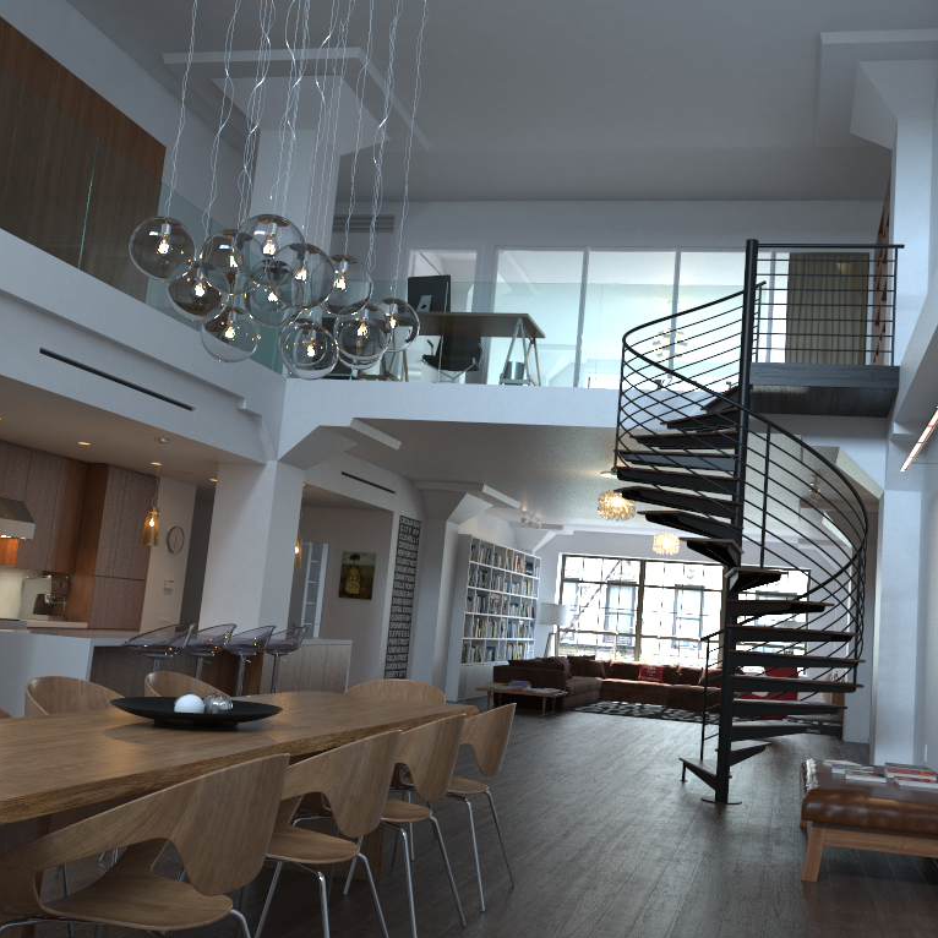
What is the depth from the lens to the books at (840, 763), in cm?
685.1
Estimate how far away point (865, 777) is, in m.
6.247
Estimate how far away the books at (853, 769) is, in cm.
653.2
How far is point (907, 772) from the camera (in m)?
6.484
